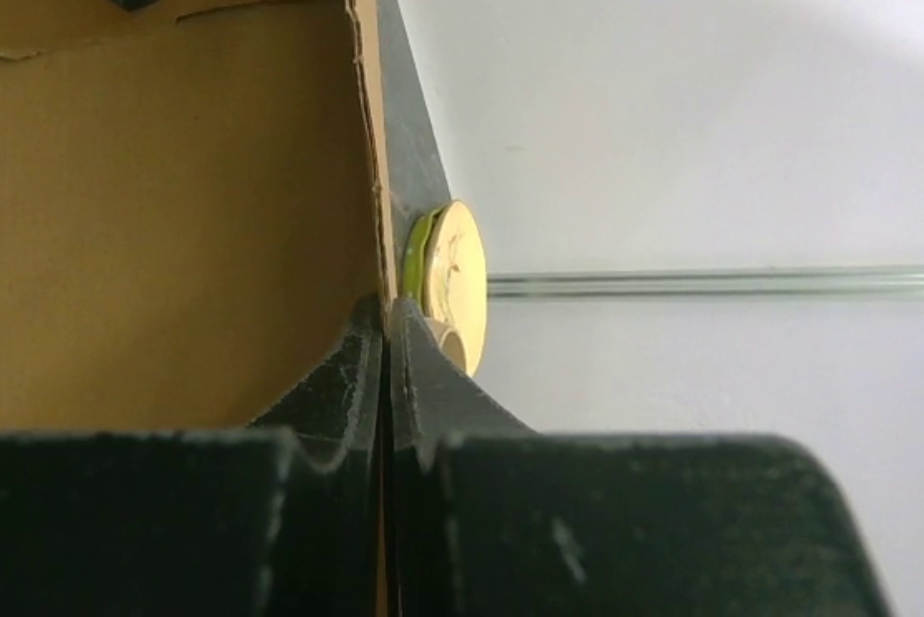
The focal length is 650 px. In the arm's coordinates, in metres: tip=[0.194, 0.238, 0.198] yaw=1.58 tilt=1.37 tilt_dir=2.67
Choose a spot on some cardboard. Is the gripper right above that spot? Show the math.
Cardboard: at (130, 230)
Spot straight below the gripper: (61, 319)
Offset right in the picture ≈ 0.008 m
Offset up in the picture ≈ 0.026 m
Picture right, in the arm's axes = (cos(yaw), sin(yaw)) = (cos(1.58), sin(1.58)) = (-0.009, 1.000)
Picture up, in the arm's axes = (-sin(yaw), cos(yaw)) = (-1.000, -0.009)
Move = offset right * picture right + offset up * picture up = 0.008 * (-0.009, 1.000) + 0.026 * (-1.000, -0.009) = (-0.026, 0.008) m
Target = tip + move = (0.194, 0.238) + (-0.026, 0.008) = (0.168, 0.246) m
Distance to move = sqrt((-0.026)^2 + 0.008^2) = 0.027 m
Lined up (within 0.02 m)? 0.027 >= 0.02, so no
